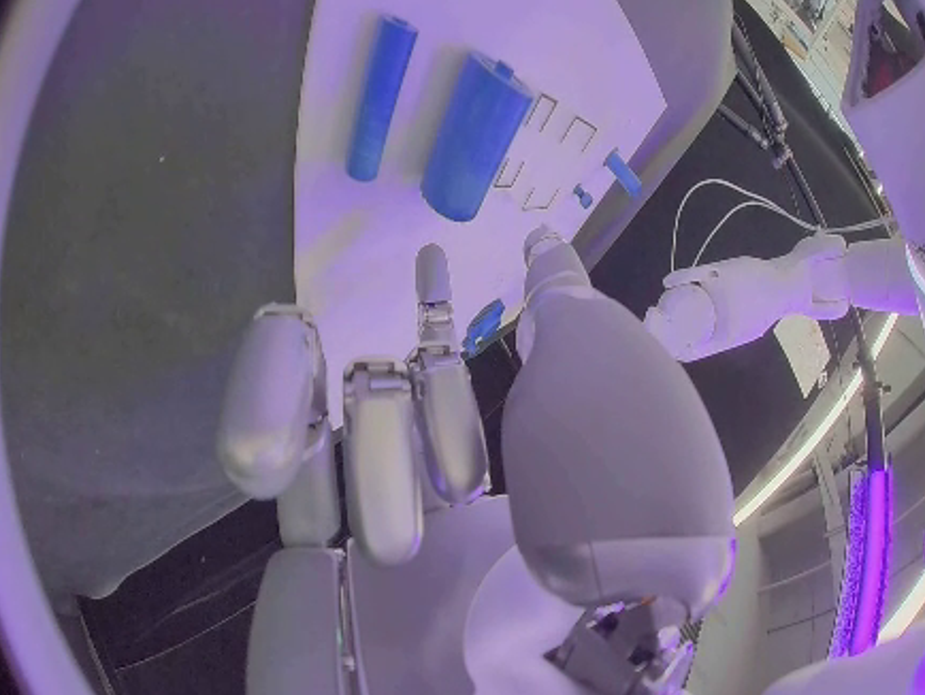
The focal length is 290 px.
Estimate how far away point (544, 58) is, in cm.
12.9
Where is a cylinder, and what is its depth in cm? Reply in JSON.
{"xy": [489, 103], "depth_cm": 10.0}
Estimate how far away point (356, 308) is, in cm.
18.0
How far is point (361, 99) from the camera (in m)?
0.09
